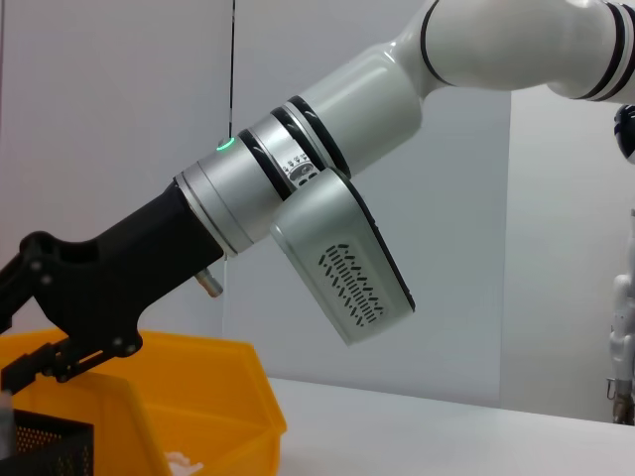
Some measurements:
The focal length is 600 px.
**Which is nearest the camera out of the trash can at pixel (x=198, y=397) and the spot at (x=525, y=378)?**
The trash can at pixel (x=198, y=397).

**dist the trash can at pixel (x=198, y=397) to the spot at (x=572, y=244)?**
1881mm.

**Estimate how far from the lens the spot at (x=150, y=241) is.**
324mm.

**Of the two, the spot at (x=251, y=445) and the spot at (x=464, y=329), which one is farther back?**
The spot at (x=464, y=329).

**Is the spot at (x=572, y=244) or is the spot at (x=450, y=259) the farther one from the camera?**
The spot at (x=572, y=244).

